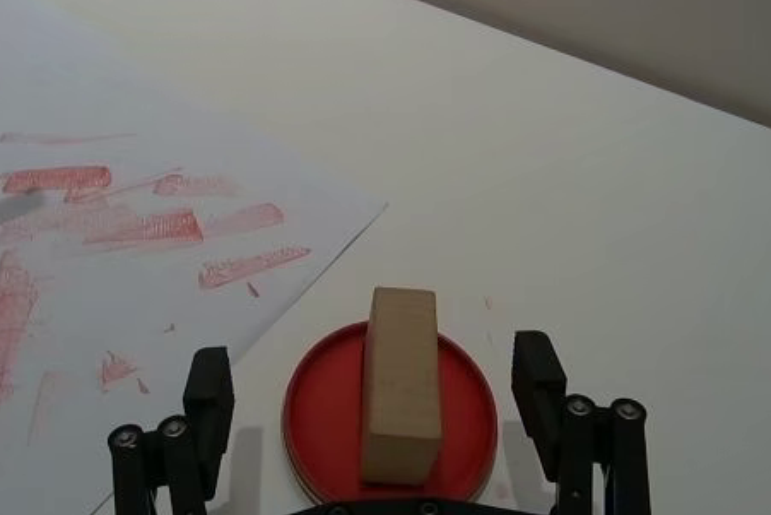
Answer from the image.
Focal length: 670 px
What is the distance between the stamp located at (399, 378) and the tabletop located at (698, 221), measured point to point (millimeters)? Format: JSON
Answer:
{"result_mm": 171}
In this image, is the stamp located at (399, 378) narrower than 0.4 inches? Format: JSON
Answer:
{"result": false}
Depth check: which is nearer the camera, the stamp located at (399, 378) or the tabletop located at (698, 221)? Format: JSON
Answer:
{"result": "stamp"}
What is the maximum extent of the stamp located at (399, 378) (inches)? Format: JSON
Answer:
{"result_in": 2}
